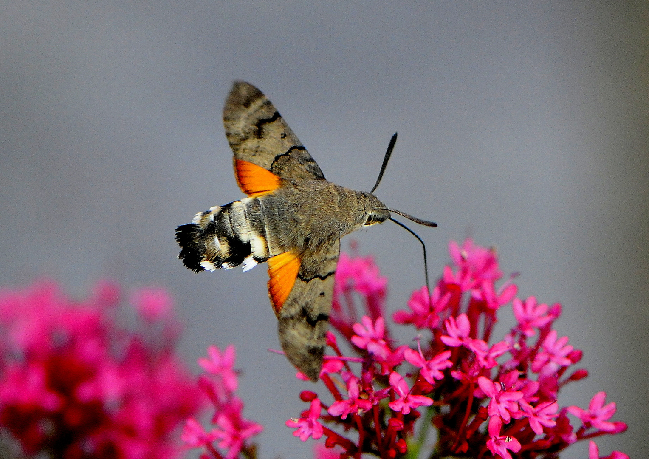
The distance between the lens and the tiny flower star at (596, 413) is five inches.
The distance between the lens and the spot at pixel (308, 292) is five inches.
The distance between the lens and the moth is five inches.
